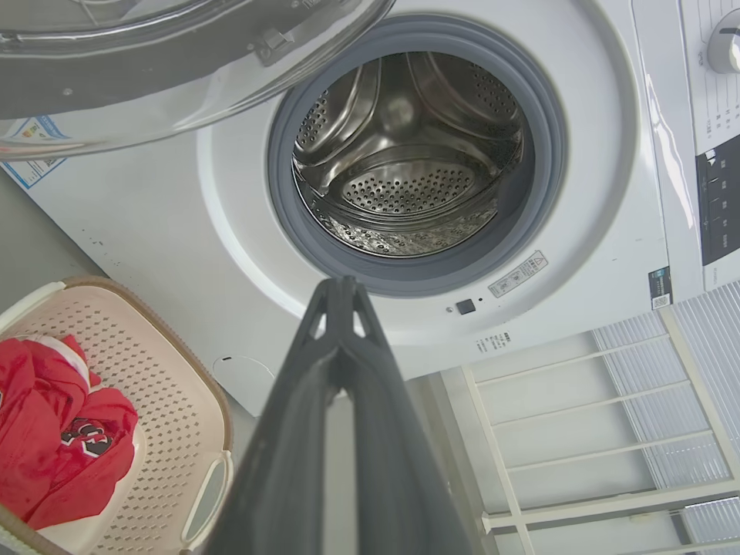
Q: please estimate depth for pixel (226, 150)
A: 0.439 m
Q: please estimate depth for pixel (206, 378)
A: 0.498 m
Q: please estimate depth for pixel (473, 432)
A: 2.072 m
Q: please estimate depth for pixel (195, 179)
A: 0.441 m
